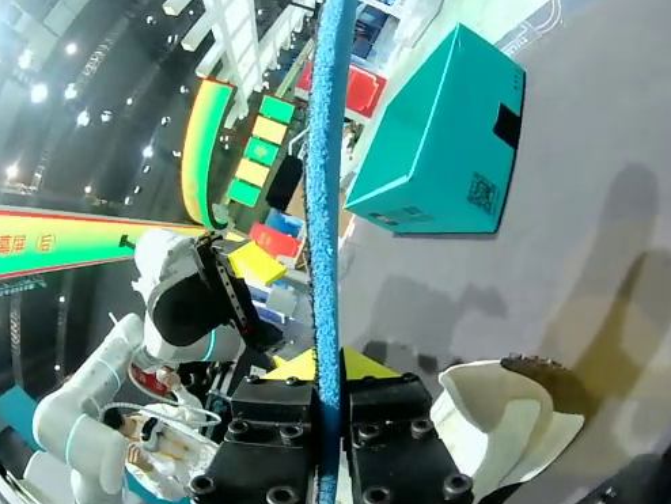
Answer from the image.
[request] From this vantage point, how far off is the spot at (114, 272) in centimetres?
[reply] The camera is 597.2 cm from the spot at (114, 272).
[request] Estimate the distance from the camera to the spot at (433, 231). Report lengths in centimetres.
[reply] Close to 47.6 cm.
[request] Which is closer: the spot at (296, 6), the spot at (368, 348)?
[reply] The spot at (368, 348) is closer to the camera.
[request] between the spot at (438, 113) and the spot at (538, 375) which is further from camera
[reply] The spot at (438, 113) is deeper.
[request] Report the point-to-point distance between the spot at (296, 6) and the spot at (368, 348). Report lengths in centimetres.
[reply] It comes to 944.4 cm.
